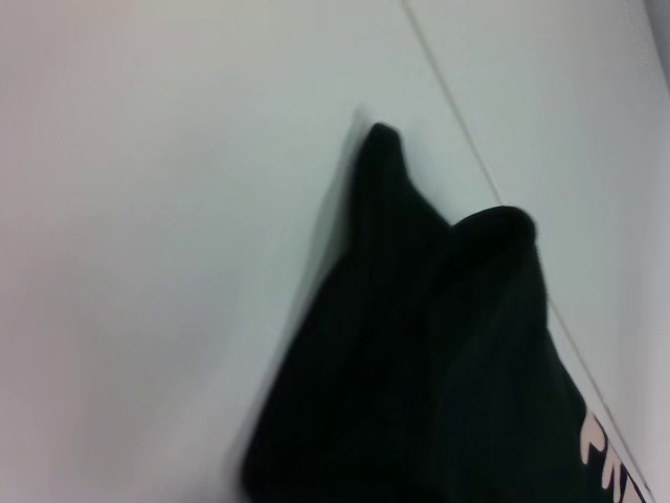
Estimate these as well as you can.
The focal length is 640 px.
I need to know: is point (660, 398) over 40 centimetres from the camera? yes
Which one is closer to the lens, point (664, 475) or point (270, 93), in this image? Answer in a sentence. Between point (664, 475) and point (270, 93), the one closer to the camera is point (270, 93).
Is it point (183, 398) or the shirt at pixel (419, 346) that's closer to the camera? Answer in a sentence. Weighing point (183, 398) against the shirt at pixel (419, 346) for camera distance, the nearer is point (183, 398).
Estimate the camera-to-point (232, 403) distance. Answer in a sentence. Looking through the camera, point (232, 403) is about 18.1 centimetres away.
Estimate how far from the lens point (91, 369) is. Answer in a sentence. The z-distance from the camera to point (91, 369) is 14.8 centimetres.
